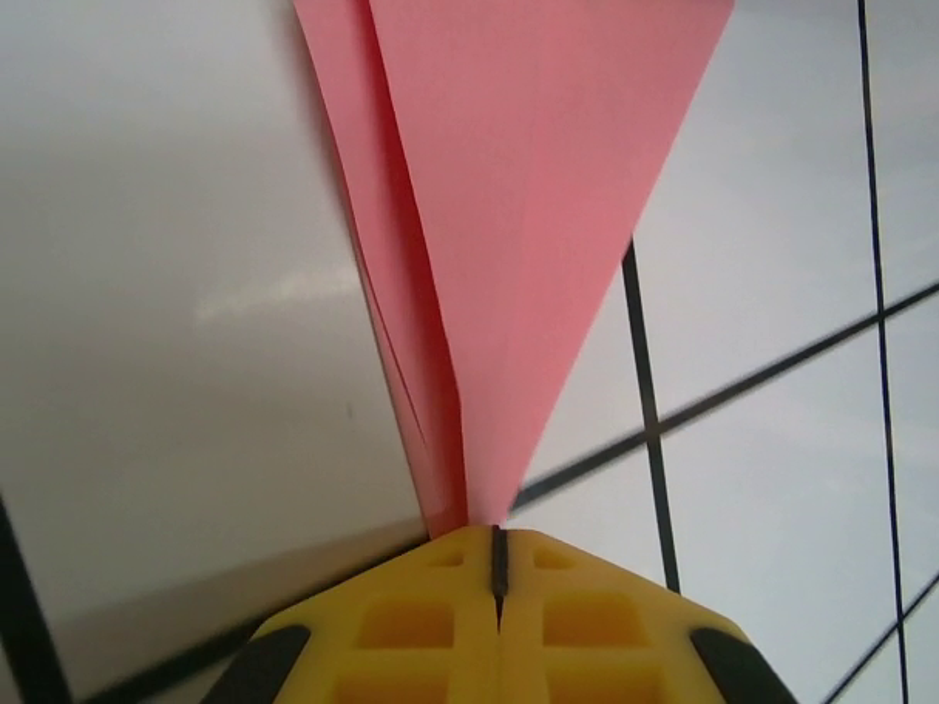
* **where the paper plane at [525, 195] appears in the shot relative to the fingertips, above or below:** above
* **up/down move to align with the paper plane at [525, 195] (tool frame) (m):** up by 0.05
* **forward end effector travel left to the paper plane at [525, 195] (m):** 0.03
